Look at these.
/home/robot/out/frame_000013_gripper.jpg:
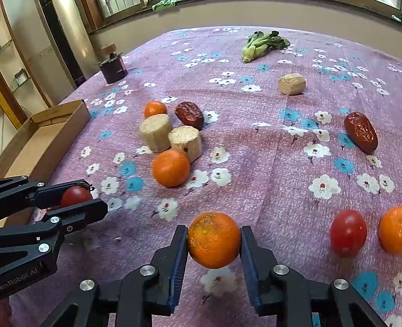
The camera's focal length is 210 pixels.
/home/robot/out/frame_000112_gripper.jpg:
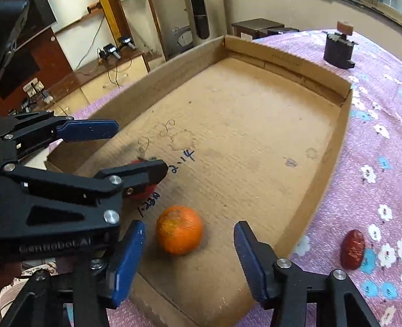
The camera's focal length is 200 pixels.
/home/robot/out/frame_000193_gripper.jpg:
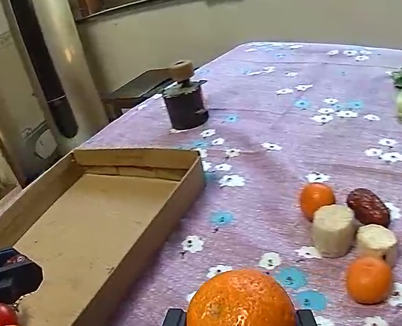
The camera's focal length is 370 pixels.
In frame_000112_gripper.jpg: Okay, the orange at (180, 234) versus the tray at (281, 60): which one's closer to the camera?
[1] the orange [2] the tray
1
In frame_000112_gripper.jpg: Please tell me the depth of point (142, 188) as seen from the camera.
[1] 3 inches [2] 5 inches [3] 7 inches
2
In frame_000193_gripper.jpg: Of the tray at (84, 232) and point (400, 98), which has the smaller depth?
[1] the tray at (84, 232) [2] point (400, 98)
1
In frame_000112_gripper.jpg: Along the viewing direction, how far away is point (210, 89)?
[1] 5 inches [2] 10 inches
2
